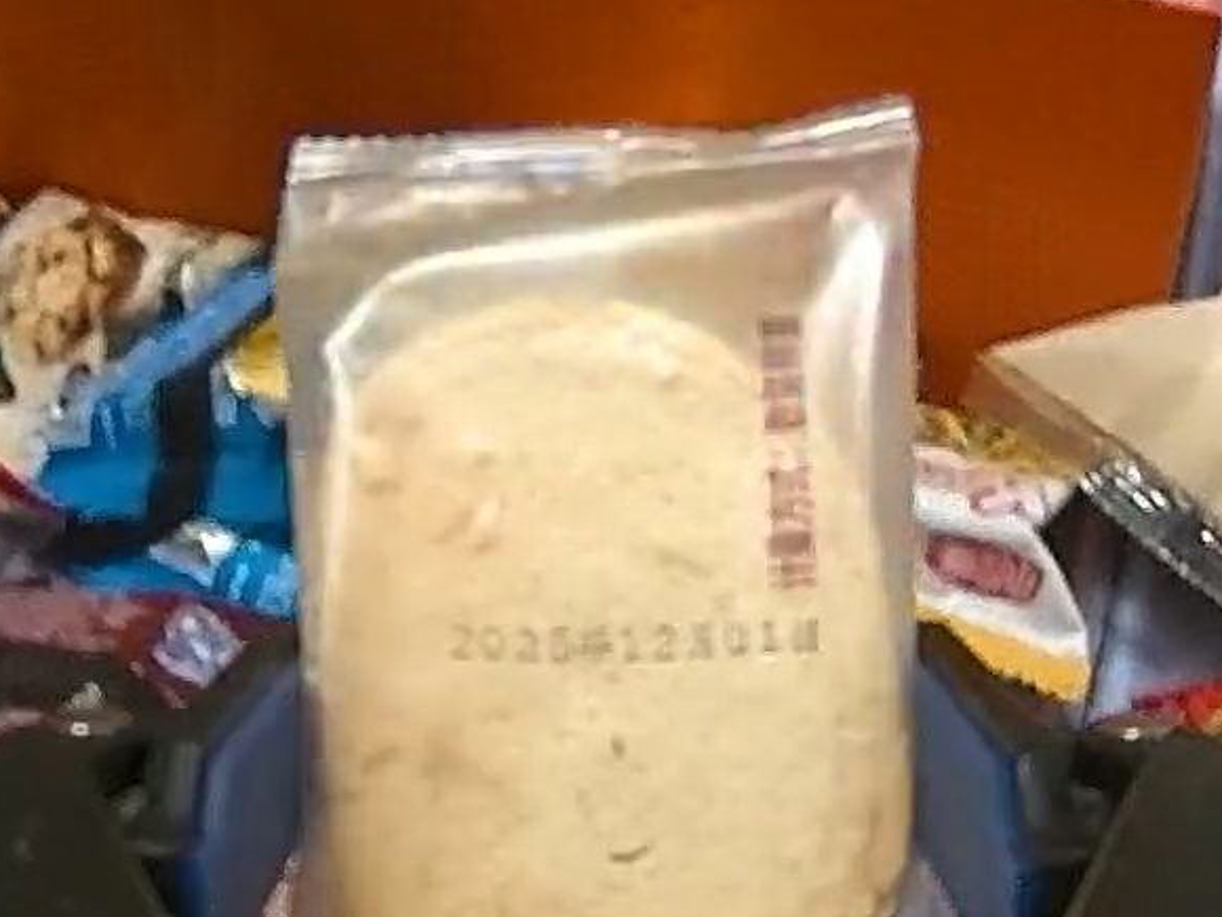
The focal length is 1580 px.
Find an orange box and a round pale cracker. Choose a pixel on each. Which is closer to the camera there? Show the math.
Orange box: pixel (582, 11), depth ≈ 28.8 cm
Round pale cracker: pixel (603, 665), depth ≈ 12.3 cm
Comparison: 12.3 < 28.8
Closer to the camera: round pale cracker
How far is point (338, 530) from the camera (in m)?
0.13
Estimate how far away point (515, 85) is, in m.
0.30
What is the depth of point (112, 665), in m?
0.21
